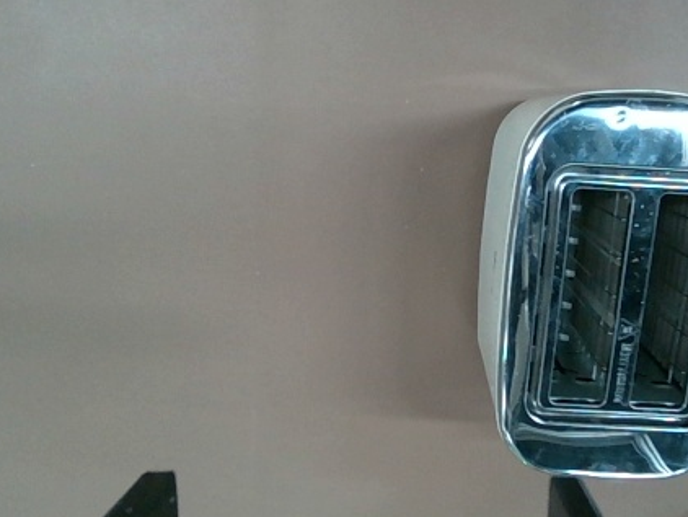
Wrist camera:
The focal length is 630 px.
Tell me how far into the scene the surface at (608, 35) sits, measured from the camera.
1. 13.4 centimetres
2. 50.2 centimetres
3. 25.9 centimetres
4. 6.9 centimetres
Answer:
2. 50.2 centimetres
Report the depth value at the surface at (313, 322).
1. 32.8 centimetres
2. 59.0 centimetres
3. 106.2 centimetres
4. 191.1 centimetres
Answer:
2. 59.0 centimetres
the surface at (507, 196) or the surface at (201, 90) nearer to camera
1. the surface at (201, 90)
2. the surface at (507, 196)
Answer:
2. the surface at (507, 196)
Check whether the distance from the camera to the surface at (279, 157) exceeds 100 centimetres.
1. Yes
2. No
Answer:
2. No
i need the depth for the surface at (367, 26)
1. 13.4 centimetres
2. 52.4 centimetres
3. 26.5 centimetres
4. 6.7 centimetres
Answer:
2. 52.4 centimetres
is the surface at (465, 121) closer than 110 centimetres to the camera
1. No
2. Yes
Answer:
2. Yes
Calculate the distance from the surface at (201, 90) to the surface at (279, 157).
1. 4.7 centimetres
2. 2.6 centimetres
3. 8.6 centimetres
Answer:
3. 8.6 centimetres
